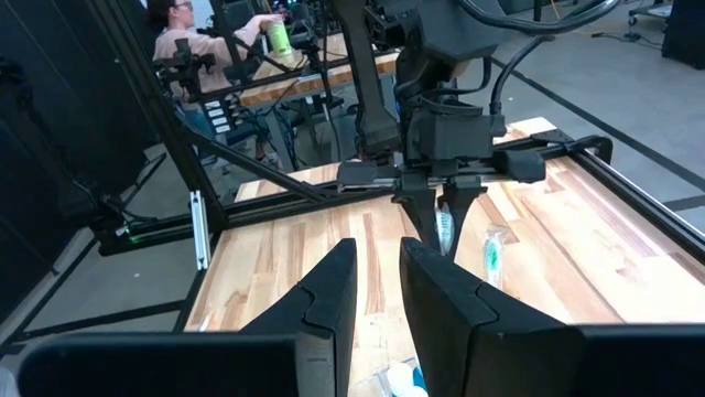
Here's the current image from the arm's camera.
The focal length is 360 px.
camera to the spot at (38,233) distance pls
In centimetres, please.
228.3 cm
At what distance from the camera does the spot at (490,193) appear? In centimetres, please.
66.2 cm
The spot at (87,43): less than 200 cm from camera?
No
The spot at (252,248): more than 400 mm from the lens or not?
Yes
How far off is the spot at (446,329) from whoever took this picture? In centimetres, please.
7.1 cm
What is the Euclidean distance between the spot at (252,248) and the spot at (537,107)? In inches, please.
107.5 in
